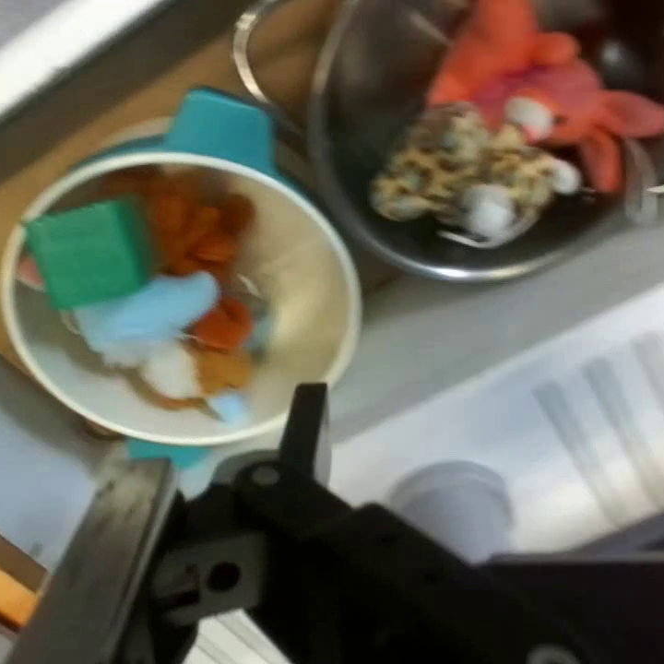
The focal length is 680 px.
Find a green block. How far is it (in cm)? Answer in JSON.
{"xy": [91, 247], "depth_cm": 21.4}
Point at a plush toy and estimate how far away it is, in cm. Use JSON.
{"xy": [578, 113], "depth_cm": 23.6}
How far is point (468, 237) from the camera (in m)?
0.244
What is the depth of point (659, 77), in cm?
23.2
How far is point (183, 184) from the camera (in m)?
0.252
